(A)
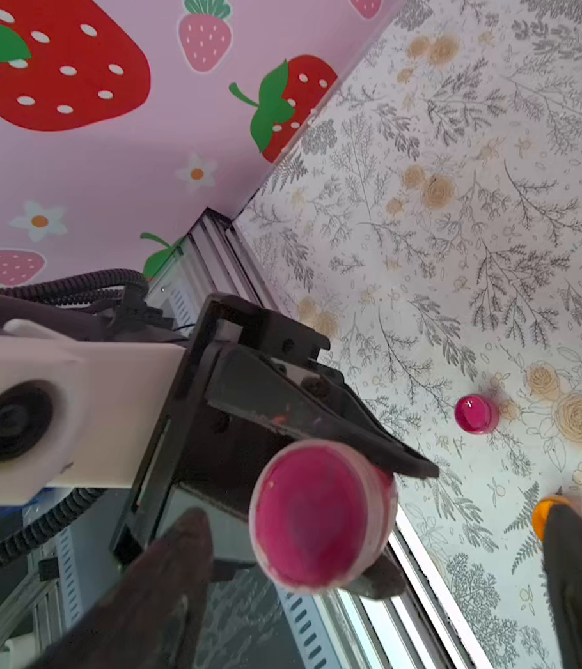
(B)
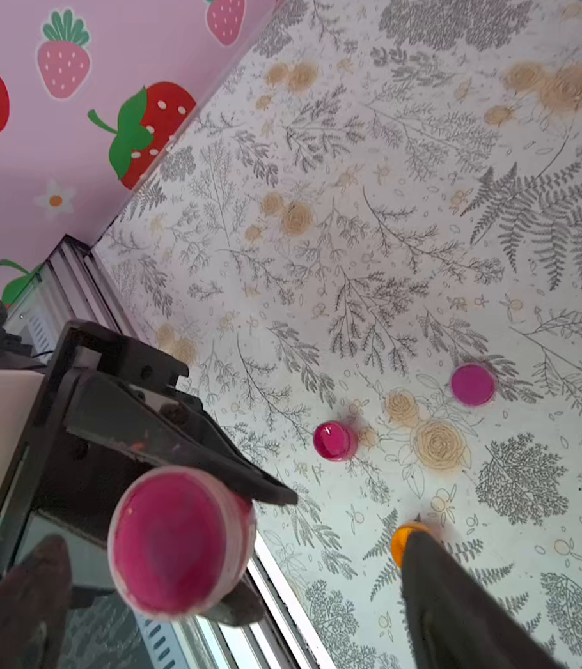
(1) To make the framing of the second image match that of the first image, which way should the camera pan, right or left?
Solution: left
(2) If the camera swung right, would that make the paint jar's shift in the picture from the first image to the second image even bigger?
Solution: yes
